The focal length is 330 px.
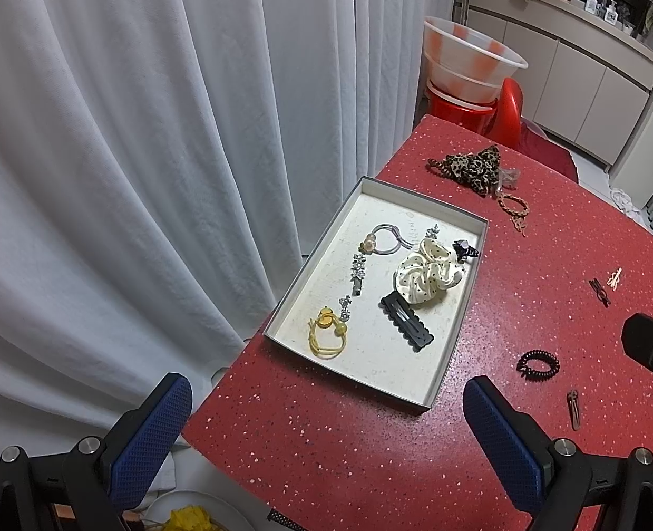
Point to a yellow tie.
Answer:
(327, 329)

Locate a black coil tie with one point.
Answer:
(538, 362)

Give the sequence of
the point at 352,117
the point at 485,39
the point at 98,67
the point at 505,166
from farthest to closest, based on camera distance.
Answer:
the point at 485,39, the point at 352,117, the point at 505,166, the point at 98,67

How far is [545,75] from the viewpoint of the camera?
3.960 feet

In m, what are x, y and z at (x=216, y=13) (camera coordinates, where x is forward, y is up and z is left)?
(0.320, 0.337, 0.144)

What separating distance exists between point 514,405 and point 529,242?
0.262m

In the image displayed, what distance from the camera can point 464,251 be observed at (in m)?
0.414

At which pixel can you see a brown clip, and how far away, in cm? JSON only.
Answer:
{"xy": [573, 409], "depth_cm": 30.1}

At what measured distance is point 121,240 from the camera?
380 mm

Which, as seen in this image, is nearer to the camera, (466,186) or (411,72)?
(466,186)

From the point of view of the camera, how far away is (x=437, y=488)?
0.280 meters

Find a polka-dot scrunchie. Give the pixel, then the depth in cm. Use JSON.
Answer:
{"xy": [430, 270], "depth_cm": 37.7}

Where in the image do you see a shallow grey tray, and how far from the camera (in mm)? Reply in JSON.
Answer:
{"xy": [442, 360], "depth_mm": 358}

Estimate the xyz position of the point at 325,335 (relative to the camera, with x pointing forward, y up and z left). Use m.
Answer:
(0.385, -0.083, 0.001)

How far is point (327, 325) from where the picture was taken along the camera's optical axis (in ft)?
1.277

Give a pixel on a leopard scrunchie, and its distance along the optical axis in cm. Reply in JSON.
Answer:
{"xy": [473, 167], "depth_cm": 50.0}

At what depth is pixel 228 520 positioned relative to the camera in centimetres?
69.5

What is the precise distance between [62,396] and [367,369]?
466 mm

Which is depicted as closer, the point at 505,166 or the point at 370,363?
the point at 370,363

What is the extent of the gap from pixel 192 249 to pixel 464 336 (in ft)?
1.511

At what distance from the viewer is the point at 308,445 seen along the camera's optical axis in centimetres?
31.9

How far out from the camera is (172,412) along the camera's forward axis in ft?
0.293

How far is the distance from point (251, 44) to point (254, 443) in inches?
20.28
